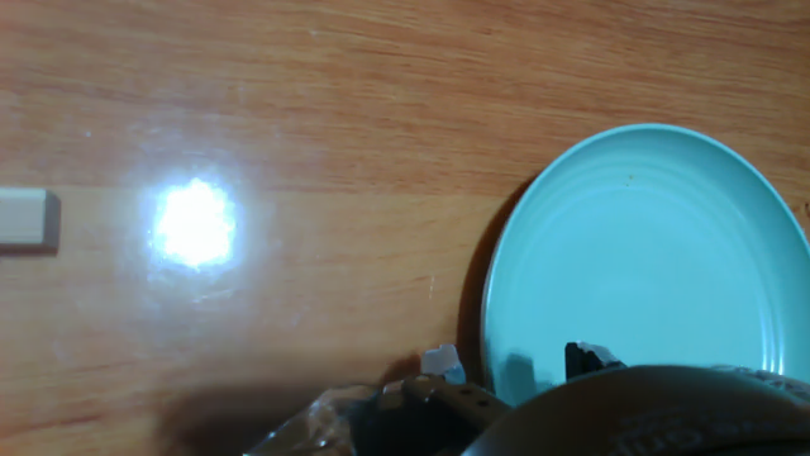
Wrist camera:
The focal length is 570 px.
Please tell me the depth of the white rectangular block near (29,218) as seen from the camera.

7.4 inches.

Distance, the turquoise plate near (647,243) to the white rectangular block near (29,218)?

10.4 inches.

